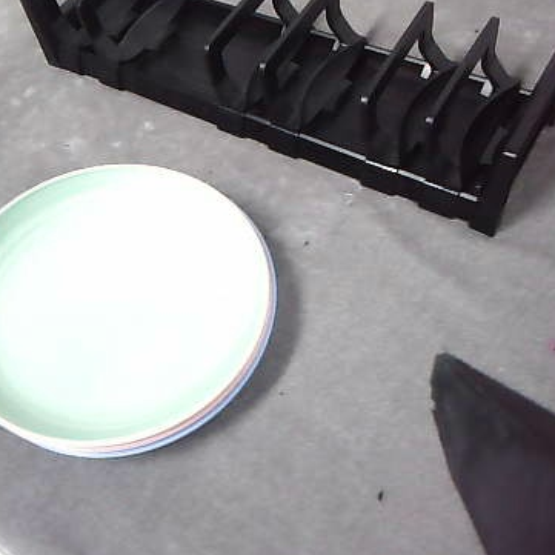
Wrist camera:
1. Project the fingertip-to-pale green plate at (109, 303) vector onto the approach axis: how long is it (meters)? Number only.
0.303
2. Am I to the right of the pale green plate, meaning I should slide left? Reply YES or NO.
YES.
